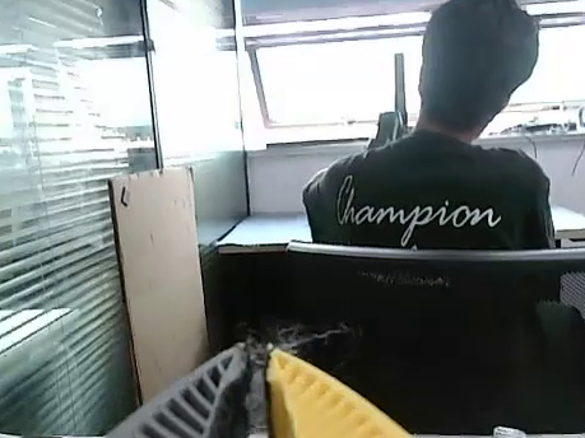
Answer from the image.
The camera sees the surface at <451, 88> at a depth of 86.6 centimetres.
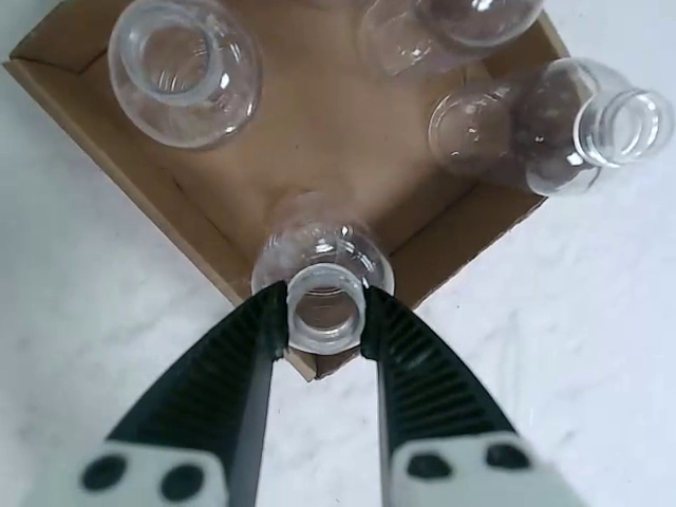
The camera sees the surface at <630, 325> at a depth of 28.1 centimetres.
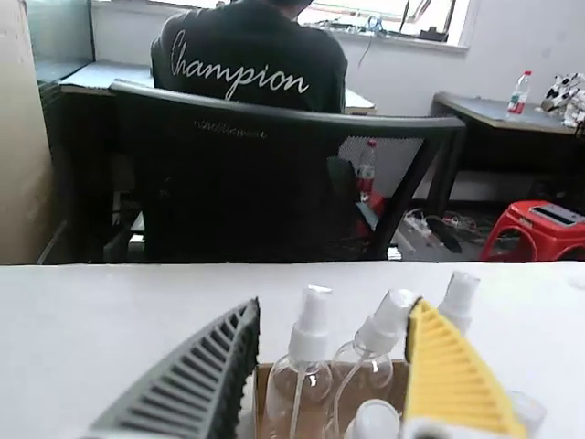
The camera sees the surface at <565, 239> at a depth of 124.7 centimetres.
